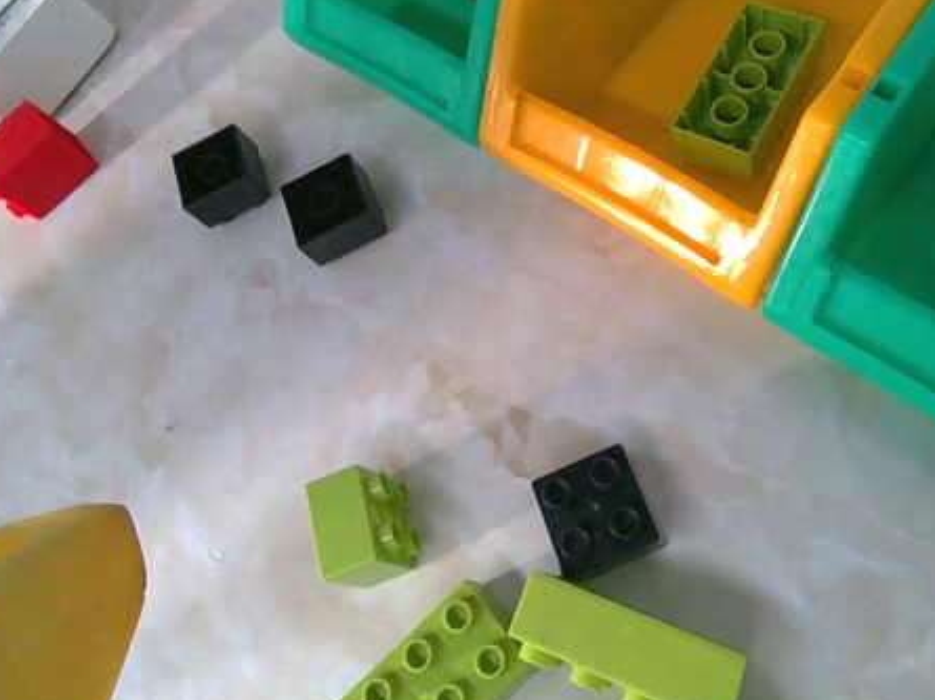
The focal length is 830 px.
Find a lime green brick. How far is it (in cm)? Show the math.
Location: (616, 646)
Opposite edges: (616, 683), (644, 615)
Span in the image = √((644 - 616)² + (683 - 615)²) = 74 px
Actual span ≈ 1.9 cm
Distance from the camera = focal length · actual span / span in the image = 830 · 1.9 / 74 = 21.3 cm
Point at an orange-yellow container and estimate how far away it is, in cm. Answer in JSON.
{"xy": [620, 5], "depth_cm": 32.2}
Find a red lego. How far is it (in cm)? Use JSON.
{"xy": [28, 162], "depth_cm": 37.6}
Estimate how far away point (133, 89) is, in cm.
42.0
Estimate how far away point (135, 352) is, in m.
0.35
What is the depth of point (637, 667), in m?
0.22
